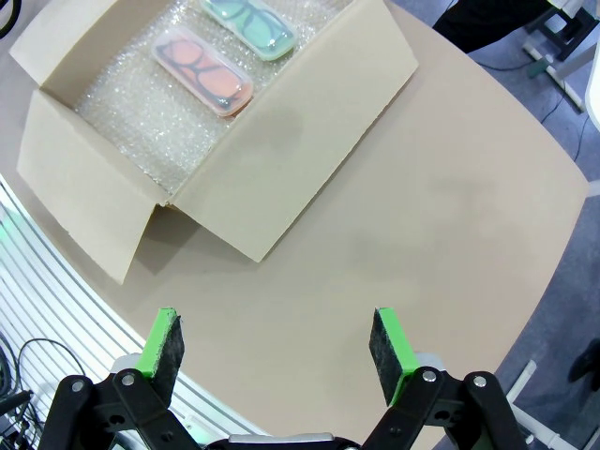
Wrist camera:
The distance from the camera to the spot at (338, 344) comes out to 397 millimetres.
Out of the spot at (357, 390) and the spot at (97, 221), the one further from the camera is the spot at (357, 390).
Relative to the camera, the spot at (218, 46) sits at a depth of 406 millimetres.
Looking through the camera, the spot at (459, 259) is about 405 millimetres away.
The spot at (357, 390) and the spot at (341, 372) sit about 34 millimetres from each other.
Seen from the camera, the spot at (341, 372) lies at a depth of 396 millimetres.
